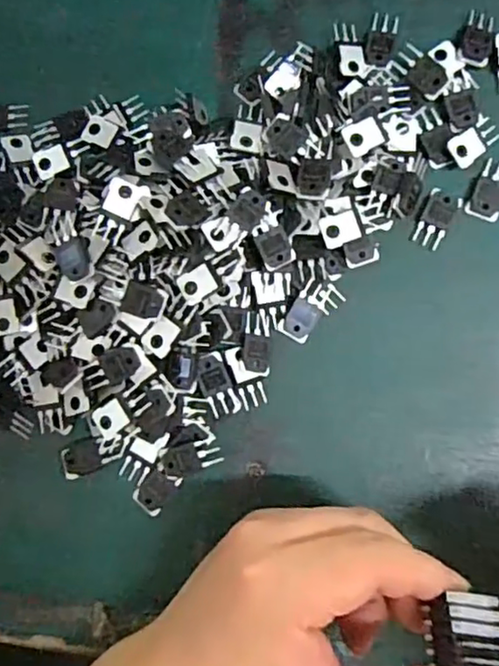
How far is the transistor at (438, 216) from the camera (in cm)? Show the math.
Opposite edges: (446, 194), (421, 246)
True size ≈ 2.9 cm
Size in pixels = √((446 - 421)² + (246 - 194)²) = 58 px
Focal length ≈ 590 px
Depth = focal length × true size / size in pixels = 590 × 2.9 / 58 = 29.5 cm
